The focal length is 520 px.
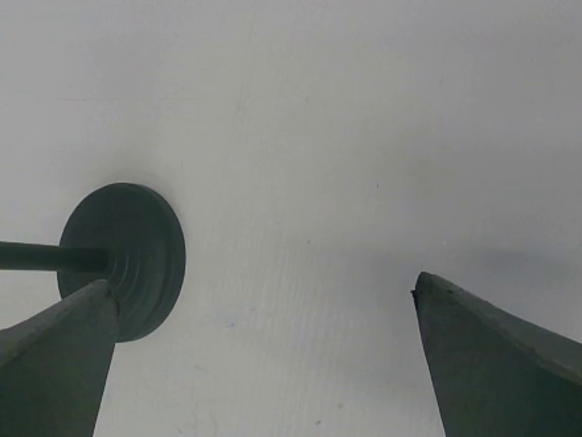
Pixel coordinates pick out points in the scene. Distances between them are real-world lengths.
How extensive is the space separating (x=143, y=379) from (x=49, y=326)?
260 millimetres

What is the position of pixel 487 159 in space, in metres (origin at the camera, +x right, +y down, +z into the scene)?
(0.098, -0.029, 0.263)

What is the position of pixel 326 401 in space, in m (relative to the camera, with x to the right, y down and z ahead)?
(0.019, 0.102, 0.284)

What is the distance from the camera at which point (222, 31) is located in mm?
351

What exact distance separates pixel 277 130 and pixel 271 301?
0.344ft

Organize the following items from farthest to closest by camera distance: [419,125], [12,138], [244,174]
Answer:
[12,138] → [244,174] → [419,125]

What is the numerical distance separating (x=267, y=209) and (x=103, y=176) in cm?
14.7

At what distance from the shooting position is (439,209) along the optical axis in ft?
0.886

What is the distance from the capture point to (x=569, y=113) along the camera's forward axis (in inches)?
9.80

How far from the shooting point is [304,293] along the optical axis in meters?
0.299

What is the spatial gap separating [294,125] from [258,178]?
39mm

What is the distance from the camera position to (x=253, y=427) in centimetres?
30.2

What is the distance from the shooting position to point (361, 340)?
0.280 m

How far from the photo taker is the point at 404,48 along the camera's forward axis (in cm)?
29.0

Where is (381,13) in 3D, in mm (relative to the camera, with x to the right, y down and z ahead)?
(52, -117, 299)

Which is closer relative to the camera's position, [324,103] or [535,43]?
[535,43]

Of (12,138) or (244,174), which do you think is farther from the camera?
(12,138)

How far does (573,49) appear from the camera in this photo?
252 mm

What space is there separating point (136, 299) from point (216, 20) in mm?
197

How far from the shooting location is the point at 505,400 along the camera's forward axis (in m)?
0.094

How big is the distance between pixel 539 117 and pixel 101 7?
1.110 ft

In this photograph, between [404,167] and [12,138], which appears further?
[12,138]

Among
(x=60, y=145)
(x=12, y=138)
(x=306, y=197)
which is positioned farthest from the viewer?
(x=12, y=138)
